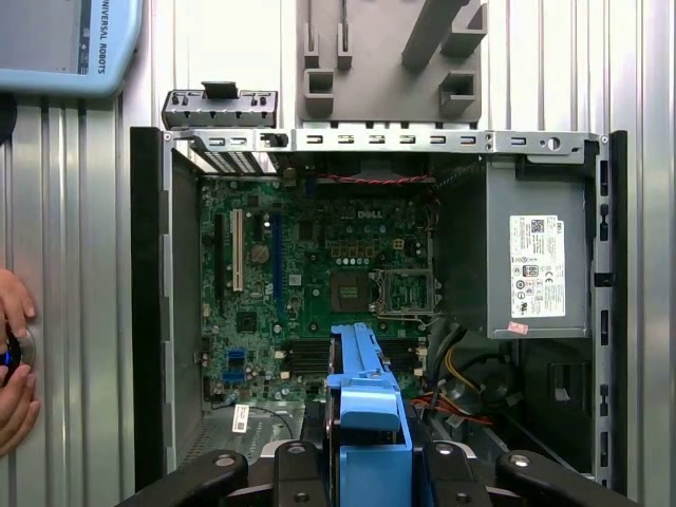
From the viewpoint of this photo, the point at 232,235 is 0.444 m away.
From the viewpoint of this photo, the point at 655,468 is 0.488 m away.
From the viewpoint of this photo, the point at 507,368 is 0.466 m away.
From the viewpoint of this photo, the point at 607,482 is 0.310 m away.
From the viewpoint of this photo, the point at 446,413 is 0.423 m away.
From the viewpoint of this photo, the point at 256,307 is 0.447 m away.
